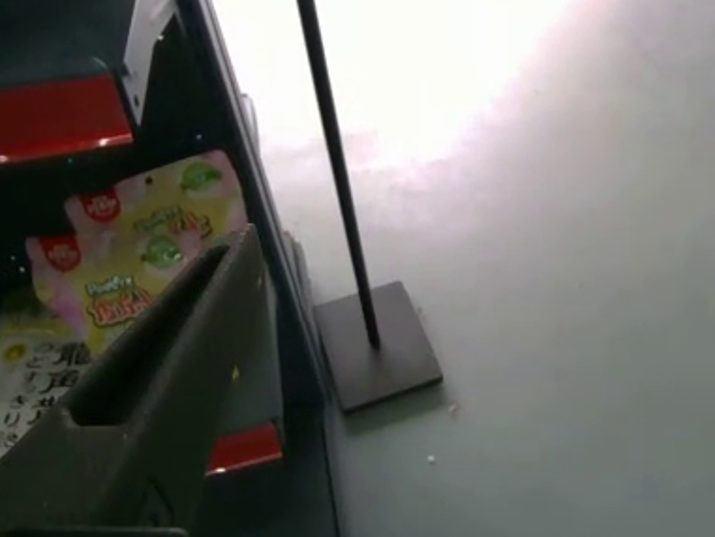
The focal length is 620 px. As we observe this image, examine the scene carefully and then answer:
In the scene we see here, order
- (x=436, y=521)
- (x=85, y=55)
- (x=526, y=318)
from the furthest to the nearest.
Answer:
(x=526, y=318) → (x=436, y=521) → (x=85, y=55)

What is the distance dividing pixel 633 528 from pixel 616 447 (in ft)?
0.53

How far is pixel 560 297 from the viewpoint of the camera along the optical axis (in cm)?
146.0

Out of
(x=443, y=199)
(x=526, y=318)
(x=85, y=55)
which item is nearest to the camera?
(x=85, y=55)

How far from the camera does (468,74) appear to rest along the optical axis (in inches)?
83.84

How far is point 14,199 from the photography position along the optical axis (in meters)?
0.80

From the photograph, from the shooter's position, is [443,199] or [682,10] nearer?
[443,199]

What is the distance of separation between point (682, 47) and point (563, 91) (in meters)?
0.58

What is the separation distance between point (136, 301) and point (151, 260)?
4.8cm

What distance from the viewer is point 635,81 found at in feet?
6.69

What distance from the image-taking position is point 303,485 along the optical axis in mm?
1059

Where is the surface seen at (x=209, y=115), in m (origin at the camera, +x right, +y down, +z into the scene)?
(-0.170, -0.179, 0.751)

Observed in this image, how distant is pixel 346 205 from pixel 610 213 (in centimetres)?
91.5

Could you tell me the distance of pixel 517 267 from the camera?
153.4 centimetres

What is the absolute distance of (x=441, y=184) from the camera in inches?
69.75

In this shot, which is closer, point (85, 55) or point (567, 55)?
point (85, 55)

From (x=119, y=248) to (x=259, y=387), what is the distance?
21.3cm

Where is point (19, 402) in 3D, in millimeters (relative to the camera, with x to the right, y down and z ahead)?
(-363, 147, 725)

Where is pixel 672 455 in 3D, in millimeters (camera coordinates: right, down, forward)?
(636, 380, 1159)

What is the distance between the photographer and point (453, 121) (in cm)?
196.2

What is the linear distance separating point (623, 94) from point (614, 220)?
0.63 meters

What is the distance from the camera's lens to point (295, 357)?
3.694ft

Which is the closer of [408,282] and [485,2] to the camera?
[408,282]
